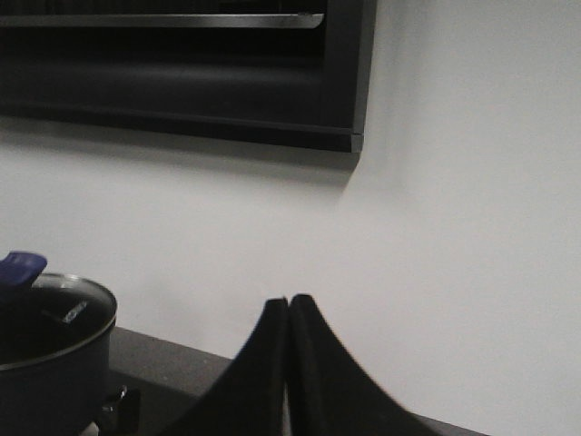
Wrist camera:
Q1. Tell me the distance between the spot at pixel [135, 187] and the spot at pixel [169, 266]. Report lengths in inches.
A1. ~4.8 in

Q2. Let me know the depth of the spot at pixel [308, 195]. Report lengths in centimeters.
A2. ~55.9 cm

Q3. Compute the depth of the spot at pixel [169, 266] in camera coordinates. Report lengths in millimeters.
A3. ~635 mm

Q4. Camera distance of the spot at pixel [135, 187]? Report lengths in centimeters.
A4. ~63.6 cm

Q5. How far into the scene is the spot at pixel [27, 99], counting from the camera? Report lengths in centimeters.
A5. ~60.9 cm

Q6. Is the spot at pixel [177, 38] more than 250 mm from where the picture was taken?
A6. yes

